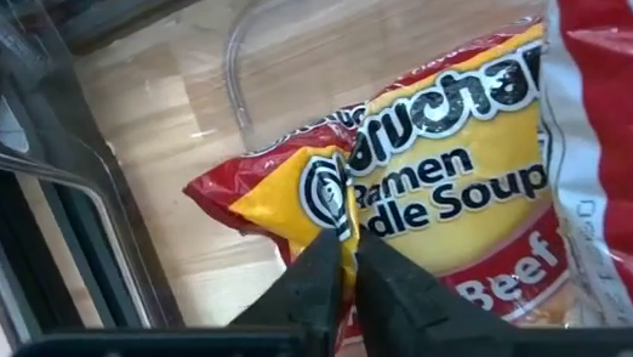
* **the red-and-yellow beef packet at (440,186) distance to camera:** 10.2cm
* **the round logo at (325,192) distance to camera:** 10.3cm
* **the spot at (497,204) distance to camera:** 10.0cm
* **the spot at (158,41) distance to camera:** 14.9cm
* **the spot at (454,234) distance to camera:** 10.3cm
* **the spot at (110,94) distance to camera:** 15.8cm
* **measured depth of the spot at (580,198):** 7.7cm
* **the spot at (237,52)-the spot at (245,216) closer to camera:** The spot at (245,216)
